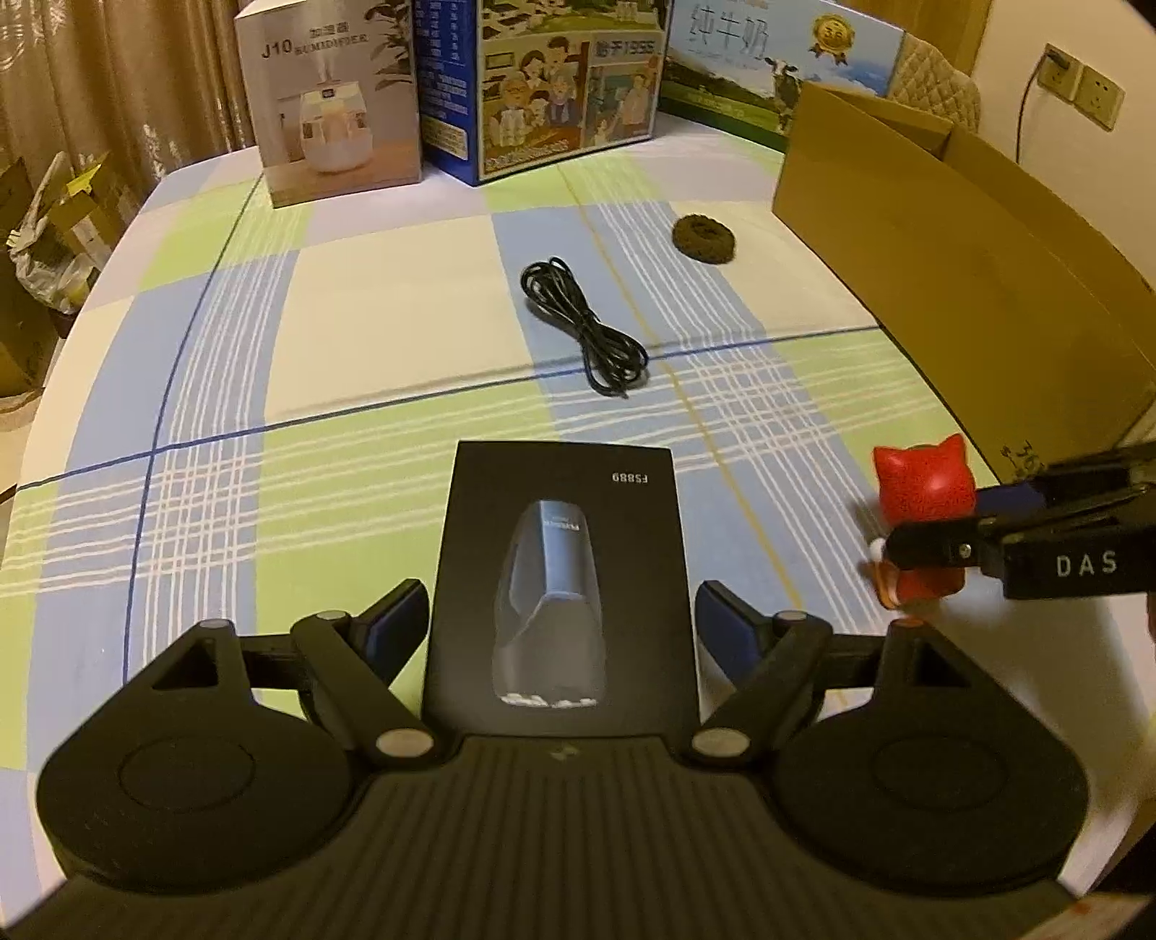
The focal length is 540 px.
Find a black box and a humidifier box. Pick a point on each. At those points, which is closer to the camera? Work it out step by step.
Black box: pixel (560, 627), depth ≈ 12.3 cm
Humidifier box: pixel (326, 70), depth ≈ 29.3 cm
Depths: 12.3 < 29.3
Closer: black box
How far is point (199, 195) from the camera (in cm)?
39.7
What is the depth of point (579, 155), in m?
0.44
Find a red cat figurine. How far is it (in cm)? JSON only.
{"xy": [925, 484], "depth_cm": 17.9}
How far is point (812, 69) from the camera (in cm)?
41.4
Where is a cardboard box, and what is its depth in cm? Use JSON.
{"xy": [1005, 312], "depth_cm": 21.5}
